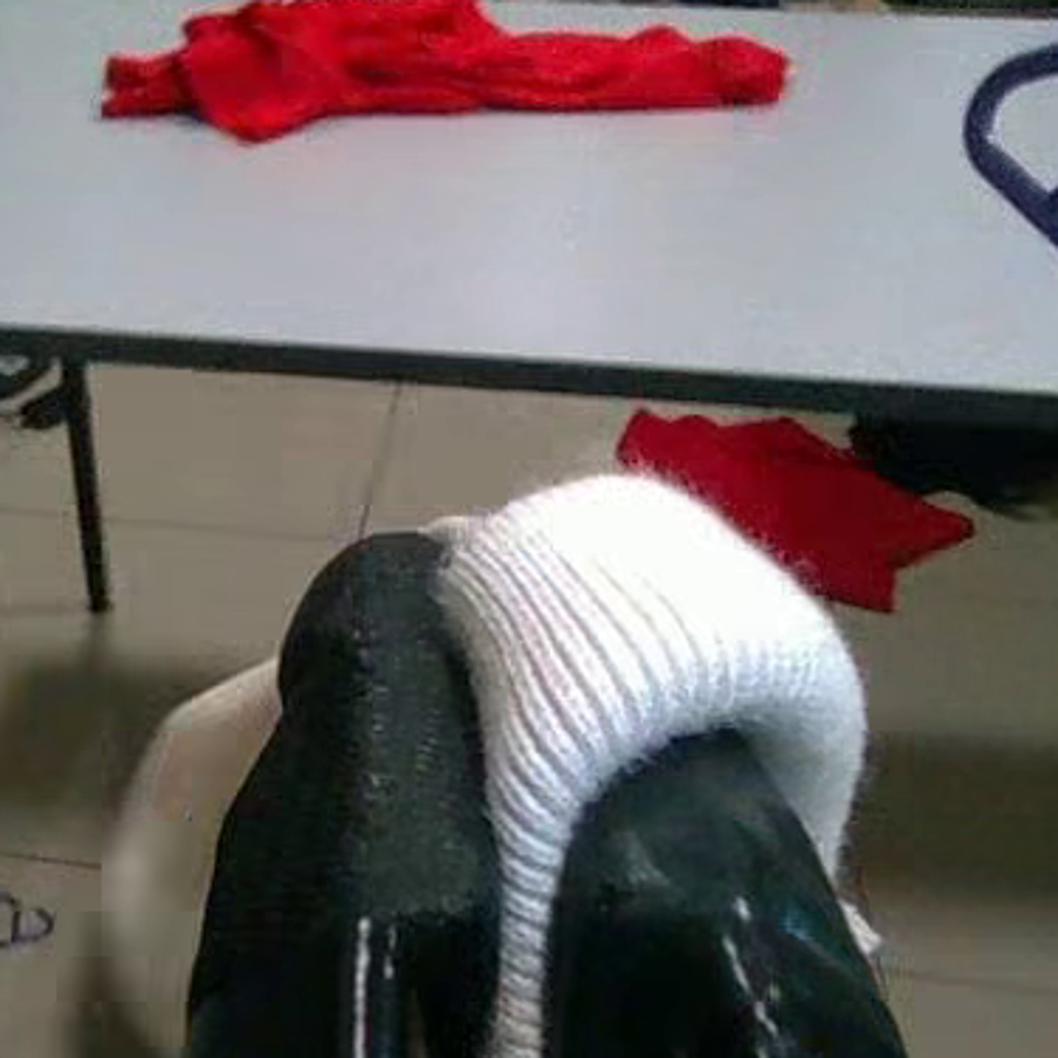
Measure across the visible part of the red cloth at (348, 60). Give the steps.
Physical span ≈ 39.4 cm
Opposite edges: (106, 79), (685, 36)
Span in the image = √((685 - 106)² + (79 - 36)²) = 581 px
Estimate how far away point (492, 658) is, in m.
0.066
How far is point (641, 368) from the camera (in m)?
0.448
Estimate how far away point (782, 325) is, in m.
0.475
